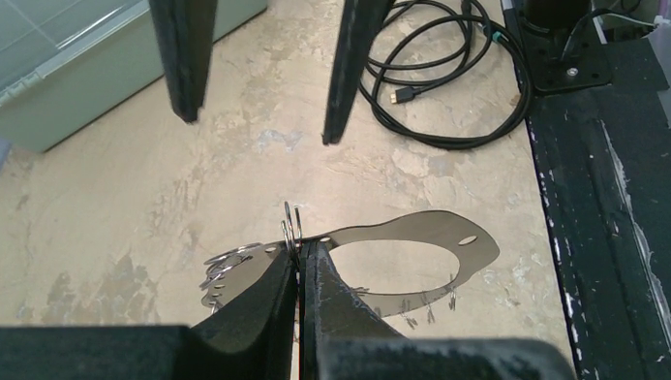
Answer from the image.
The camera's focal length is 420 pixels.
### How far away does pixel [134, 45] sit from the point where this was shot? Tell me briefly.
20.3 inches, roughly.

### I need to know which is nearer the camera, pixel [502, 112] or pixel [456, 8]. Tell me briefly.
Pixel [502, 112] sits closer.

### Work out whether pixel [493, 323] or pixel [84, 367] is the more distant one. Tell me briefly.
Pixel [493, 323] is more distant.

### Tell me the distance from the viewpoint to pixel [463, 158]. Tell me briefly.
16.3 inches.

### How far from pixel [493, 323] is pixel [502, 112]? Tell me briefly.
Approximately 8.2 inches.

### Could you work out the distance between pixel [463, 158] and pixel [528, 173]? Tell me briefly.
Somewhere around 2.4 inches.

